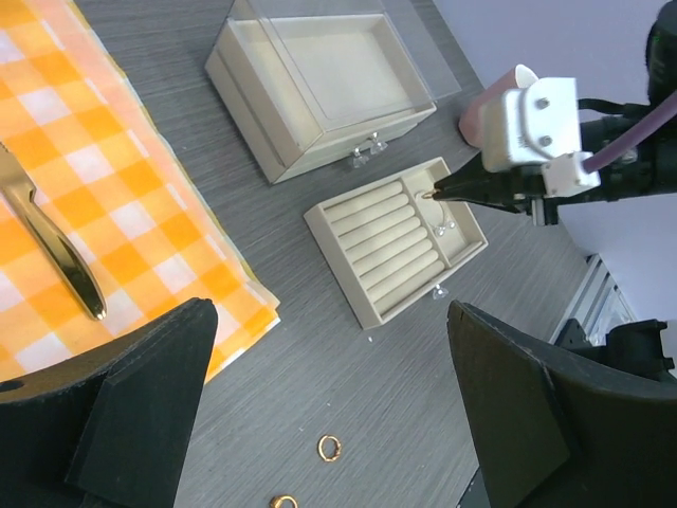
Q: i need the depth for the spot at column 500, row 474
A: 4.1 inches
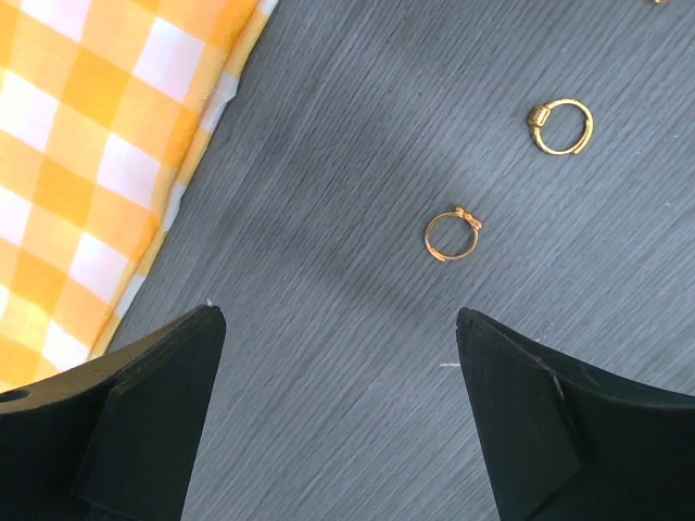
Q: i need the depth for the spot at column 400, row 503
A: 8.9 inches
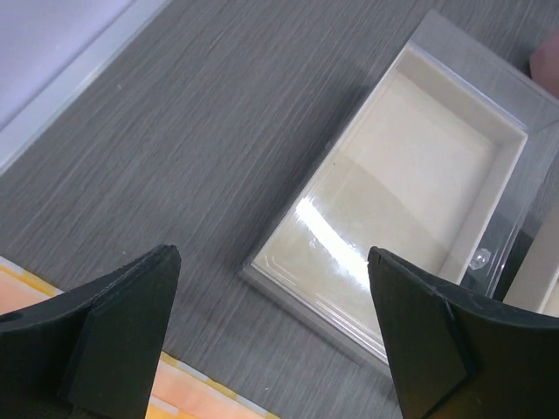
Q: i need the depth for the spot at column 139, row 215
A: 10.9 inches
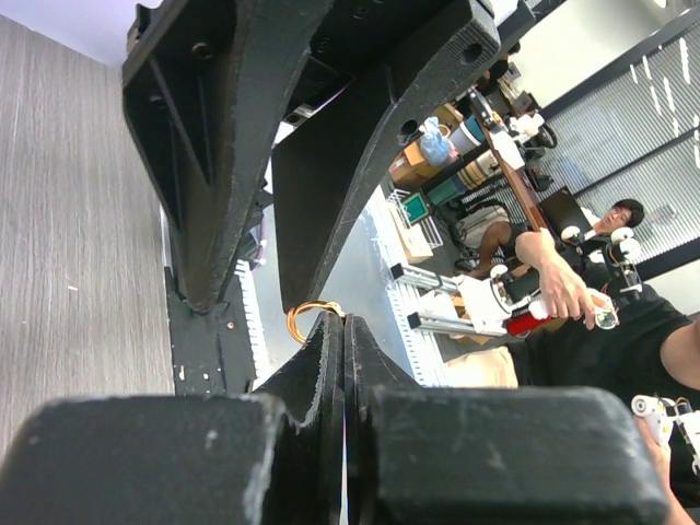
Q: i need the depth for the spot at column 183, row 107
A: 5.2 inches
